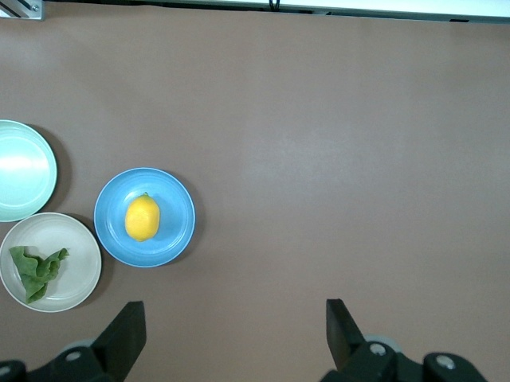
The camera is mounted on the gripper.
If I'm looking through this camera, how far away is the lemon at pixel x=143, y=217? approximately 56.1 centimetres
Find the left/right offset of the lemon at pixel x=143, y=217 relative to the tips of the gripper. 19.3 centimetres to the left
